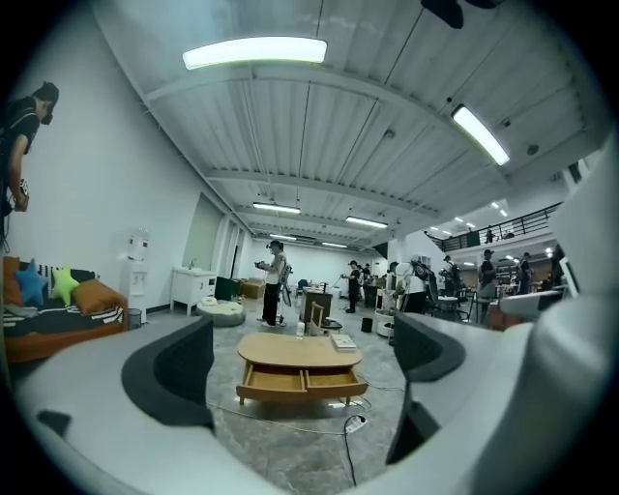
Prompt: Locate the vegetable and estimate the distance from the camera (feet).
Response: vegetable not found

Prompt: Where in the image can you see the high ribbed ceiling?
Response: (319, 127)

